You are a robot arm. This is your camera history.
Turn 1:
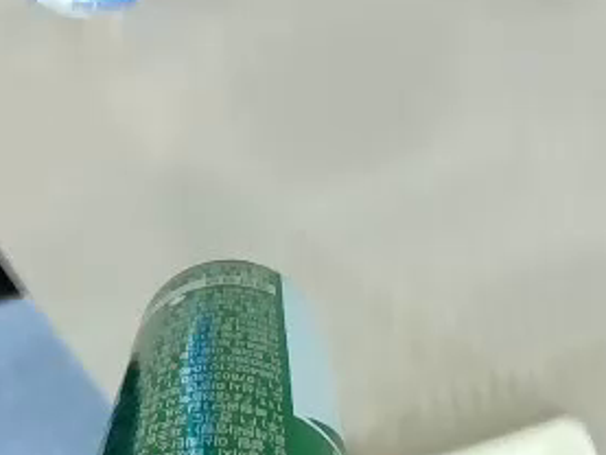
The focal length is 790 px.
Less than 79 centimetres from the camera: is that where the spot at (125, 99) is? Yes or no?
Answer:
yes
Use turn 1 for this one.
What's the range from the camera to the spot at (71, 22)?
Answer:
38.3 centimetres
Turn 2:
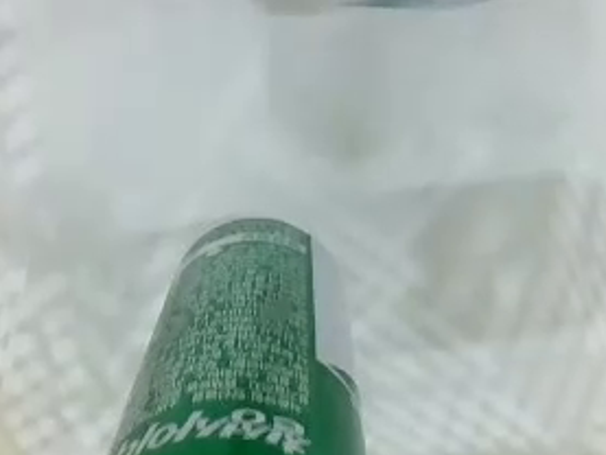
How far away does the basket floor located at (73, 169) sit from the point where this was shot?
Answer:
22.7 centimetres
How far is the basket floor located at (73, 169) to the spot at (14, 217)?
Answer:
2.5 centimetres
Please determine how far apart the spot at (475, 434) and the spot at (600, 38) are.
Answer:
13.4 centimetres
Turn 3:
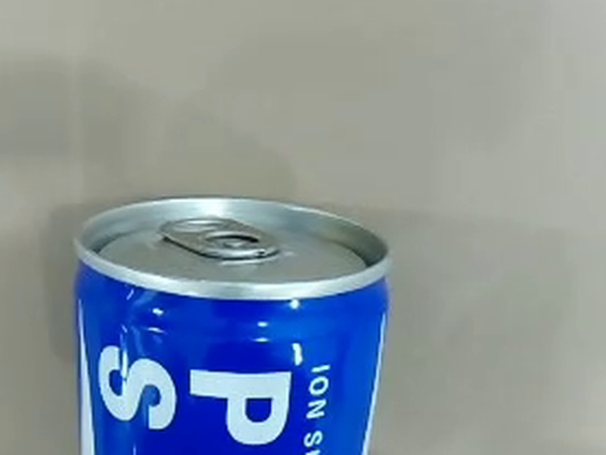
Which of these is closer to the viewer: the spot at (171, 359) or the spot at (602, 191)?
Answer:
the spot at (171, 359)
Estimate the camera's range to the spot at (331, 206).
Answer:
14.9 centimetres
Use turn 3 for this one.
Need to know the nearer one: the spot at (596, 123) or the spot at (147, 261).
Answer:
the spot at (147, 261)
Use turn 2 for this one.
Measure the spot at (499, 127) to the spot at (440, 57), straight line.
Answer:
2.7 centimetres
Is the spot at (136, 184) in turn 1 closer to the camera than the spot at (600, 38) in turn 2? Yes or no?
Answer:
no
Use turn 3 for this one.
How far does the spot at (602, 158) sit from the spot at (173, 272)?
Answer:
8.7 centimetres
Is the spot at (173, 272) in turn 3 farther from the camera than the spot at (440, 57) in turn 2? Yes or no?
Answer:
no
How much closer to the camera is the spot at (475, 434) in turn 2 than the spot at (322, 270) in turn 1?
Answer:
15.8 centimetres
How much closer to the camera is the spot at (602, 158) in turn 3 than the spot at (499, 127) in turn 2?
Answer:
7.8 centimetres
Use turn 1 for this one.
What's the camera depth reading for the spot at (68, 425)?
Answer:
158.1 centimetres
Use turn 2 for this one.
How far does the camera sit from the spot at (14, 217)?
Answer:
23.2 centimetres
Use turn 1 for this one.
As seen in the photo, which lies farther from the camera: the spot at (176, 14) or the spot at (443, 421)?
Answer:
the spot at (443, 421)
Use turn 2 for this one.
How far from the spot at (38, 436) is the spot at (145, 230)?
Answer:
8.7 centimetres
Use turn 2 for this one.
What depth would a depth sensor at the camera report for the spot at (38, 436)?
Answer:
25.8 centimetres
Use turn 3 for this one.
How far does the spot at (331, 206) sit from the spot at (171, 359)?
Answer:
5.3 centimetres
